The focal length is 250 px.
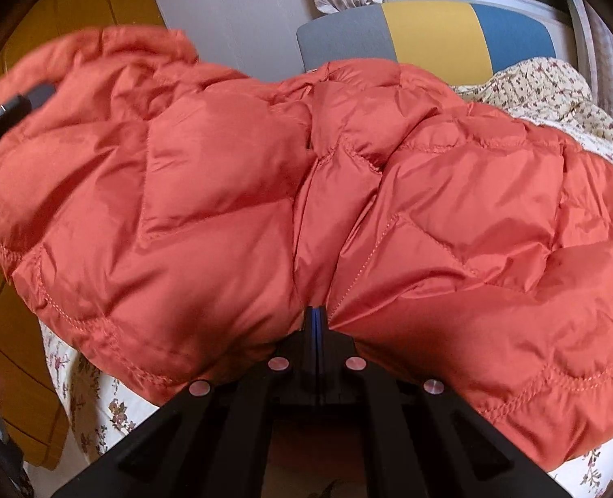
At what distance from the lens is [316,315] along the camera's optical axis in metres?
0.105

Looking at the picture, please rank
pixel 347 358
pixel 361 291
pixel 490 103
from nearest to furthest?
pixel 347 358 → pixel 361 291 → pixel 490 103

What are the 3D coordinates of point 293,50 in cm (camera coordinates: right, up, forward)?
(-7.9, 111.1, 106.5)

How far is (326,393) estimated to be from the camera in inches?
2.61

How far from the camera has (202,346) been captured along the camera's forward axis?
0.092 metres

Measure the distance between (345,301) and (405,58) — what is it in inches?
39.22

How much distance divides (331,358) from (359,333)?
28 mm

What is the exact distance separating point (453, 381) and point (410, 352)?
0.023m

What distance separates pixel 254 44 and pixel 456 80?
44.56 inches

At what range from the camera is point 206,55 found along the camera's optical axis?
3.916ft

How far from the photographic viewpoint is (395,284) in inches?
4.20

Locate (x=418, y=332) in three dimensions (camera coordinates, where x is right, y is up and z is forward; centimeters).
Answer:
(4.6, -3.4, 9.2)

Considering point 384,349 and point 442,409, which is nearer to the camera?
point 442,409

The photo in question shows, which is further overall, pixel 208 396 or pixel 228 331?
pixel 228 331

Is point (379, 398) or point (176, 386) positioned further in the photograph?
point (176, 386)

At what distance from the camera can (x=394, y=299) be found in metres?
0.108

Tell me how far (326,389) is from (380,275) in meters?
0.059

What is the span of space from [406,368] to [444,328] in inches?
0.92

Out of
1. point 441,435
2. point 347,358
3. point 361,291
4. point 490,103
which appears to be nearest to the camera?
point 441,435

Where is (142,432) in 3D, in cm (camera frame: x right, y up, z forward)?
(-4.3, -4.7, 4.0)

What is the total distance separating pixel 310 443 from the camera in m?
0.072

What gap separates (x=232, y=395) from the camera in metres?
0.065

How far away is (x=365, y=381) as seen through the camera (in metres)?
0.065
